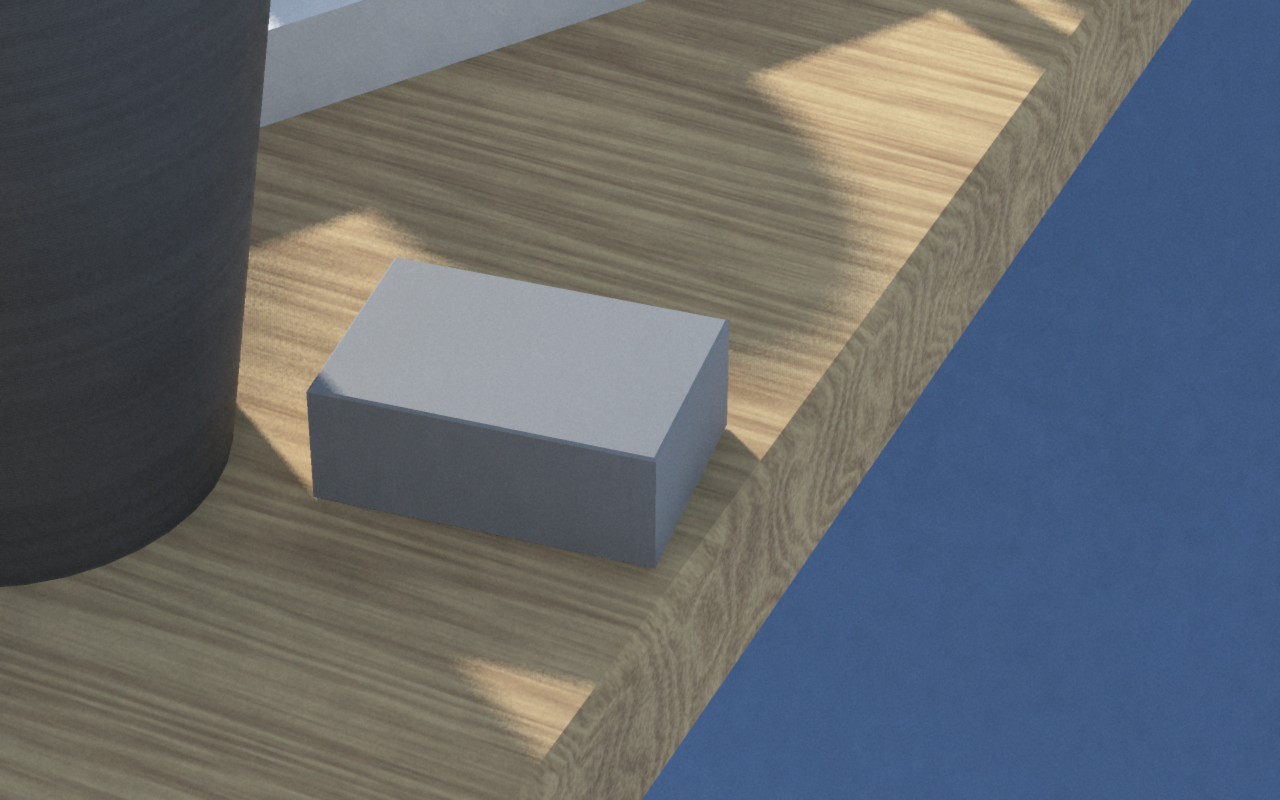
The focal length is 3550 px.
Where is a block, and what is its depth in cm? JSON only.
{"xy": [520, 410], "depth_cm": 47.8}
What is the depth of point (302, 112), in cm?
57.2
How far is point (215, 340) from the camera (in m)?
0.47
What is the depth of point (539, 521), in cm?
48.2
